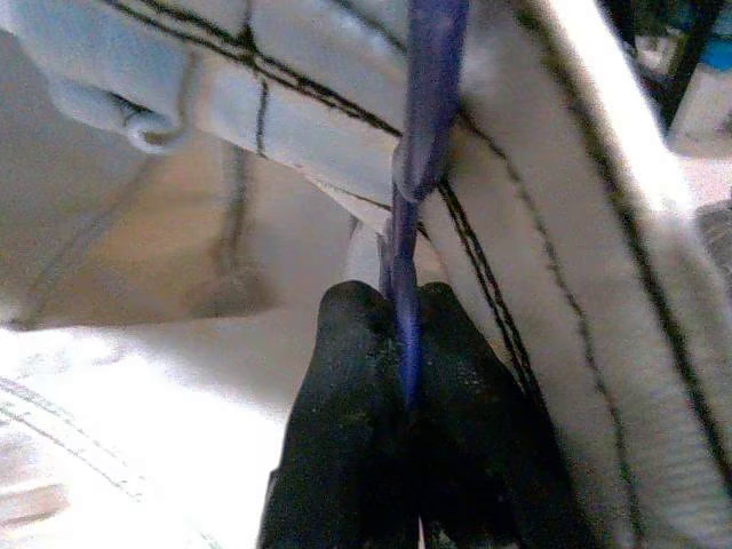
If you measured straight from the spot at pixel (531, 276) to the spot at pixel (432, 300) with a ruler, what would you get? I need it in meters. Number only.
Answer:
0.019
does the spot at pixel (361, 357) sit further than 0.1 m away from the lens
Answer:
No.
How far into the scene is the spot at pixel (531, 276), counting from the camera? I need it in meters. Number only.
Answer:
0.061
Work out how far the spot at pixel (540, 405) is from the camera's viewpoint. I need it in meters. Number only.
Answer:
0.067
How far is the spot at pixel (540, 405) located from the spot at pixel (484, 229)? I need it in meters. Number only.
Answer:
0.027
